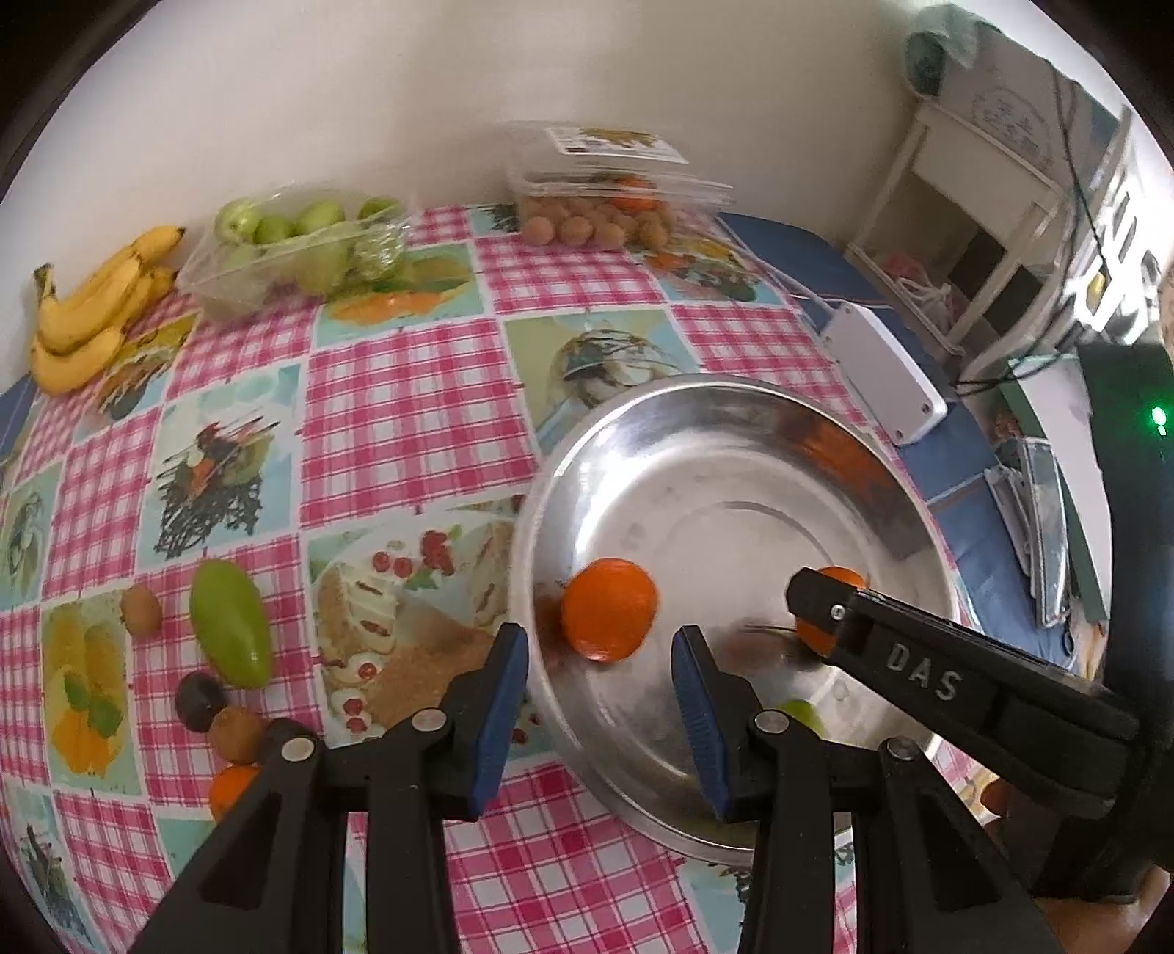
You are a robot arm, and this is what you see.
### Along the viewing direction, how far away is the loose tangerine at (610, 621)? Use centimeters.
The loose tangerine at (610, 621) lies at roughly 16 cm from the camera.

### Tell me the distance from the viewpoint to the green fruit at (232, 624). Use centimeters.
The camera is separated from the green fruit at (232, 624) by 13 cm.

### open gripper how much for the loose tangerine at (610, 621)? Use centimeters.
Side to side, the width of the loose tangerine at (610, 621) is about 3 cm.

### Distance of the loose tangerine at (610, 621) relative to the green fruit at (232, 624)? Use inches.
The loose tangerine at (610, 621) lies at a distance from the green fruit at (232, 624) of about 6 in.

